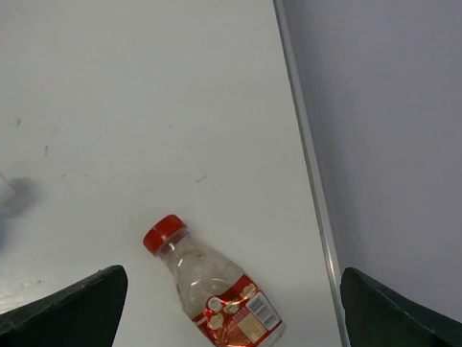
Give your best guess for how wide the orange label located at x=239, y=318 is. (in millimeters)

60 millimeters

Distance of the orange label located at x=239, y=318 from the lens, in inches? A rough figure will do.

13 inches

